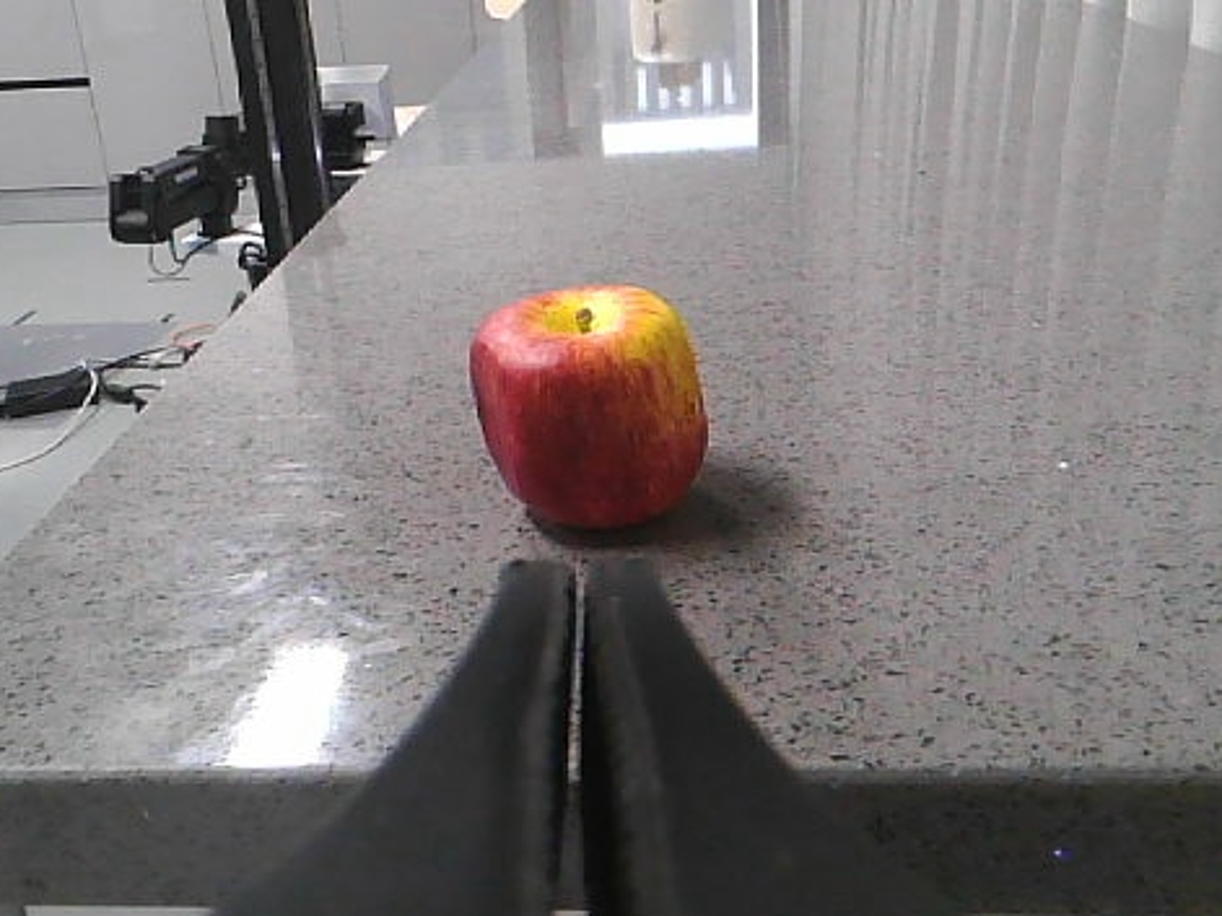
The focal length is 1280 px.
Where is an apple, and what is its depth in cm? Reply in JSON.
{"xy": [590, 408], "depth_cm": 35.7}
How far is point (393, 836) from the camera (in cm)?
7.3
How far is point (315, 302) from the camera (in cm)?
61.8
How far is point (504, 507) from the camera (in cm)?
40.5
